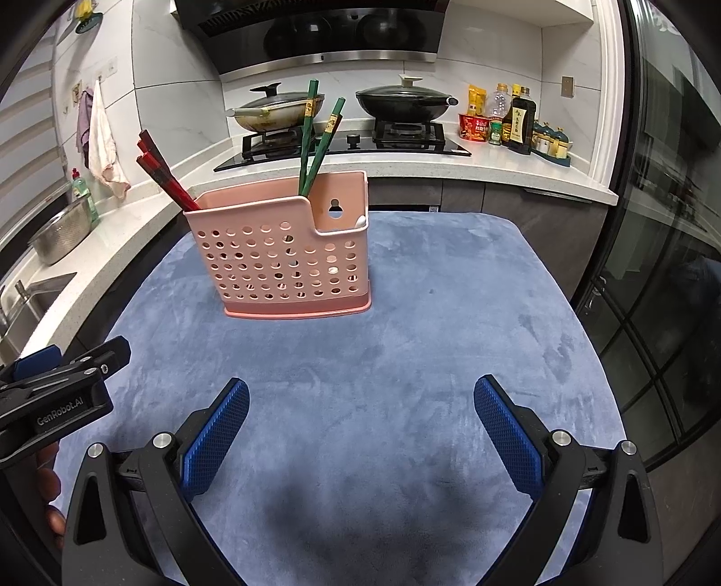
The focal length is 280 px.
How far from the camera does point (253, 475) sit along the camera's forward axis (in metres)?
0.189

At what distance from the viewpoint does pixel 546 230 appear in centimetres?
71.2

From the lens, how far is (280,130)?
760 millimetres

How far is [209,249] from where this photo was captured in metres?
0.257

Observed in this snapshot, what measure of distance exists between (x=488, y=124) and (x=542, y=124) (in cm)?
26.6

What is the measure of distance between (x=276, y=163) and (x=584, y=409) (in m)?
0.802

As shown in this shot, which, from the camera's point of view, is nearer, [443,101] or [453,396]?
[453,396]

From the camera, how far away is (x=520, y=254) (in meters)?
0.398

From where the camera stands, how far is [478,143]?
0.849 meters

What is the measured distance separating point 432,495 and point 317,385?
144 mm

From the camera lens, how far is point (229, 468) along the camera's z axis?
0.192 metres

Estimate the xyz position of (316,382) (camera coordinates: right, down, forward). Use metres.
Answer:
(-0.043, 0.074, 0.257)

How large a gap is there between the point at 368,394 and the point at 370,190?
1.816 feet

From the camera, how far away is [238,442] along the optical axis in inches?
8.29

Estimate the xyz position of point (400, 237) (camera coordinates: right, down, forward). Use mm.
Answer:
(61, -104, 433)

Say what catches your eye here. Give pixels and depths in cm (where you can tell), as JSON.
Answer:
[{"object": "glass door", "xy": [667, 271]}, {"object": "blue cloth", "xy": [406, 343], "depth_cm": 28.6}, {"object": "pink perforated utensil holder", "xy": [289, 257], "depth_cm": 26.4}]

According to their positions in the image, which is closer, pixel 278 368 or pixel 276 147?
pixel 278 368

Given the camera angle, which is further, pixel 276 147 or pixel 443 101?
pixel 276 147
